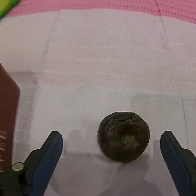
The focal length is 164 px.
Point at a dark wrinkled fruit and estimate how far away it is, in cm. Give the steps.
Position in the image: (123, 136)
Edge pixels: (104, 154), (141, 117)
Size in the image = sqrt((141 - 104)^2 + (154 - 117)^2) = 52 px
Real size ≈ 3.9 cm
Depth = focal length * real size / size in the image = 164 * 3.9 / 52 = 12.3 cm
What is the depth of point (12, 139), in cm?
12.6
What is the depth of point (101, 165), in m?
0.124
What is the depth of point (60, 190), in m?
0.112
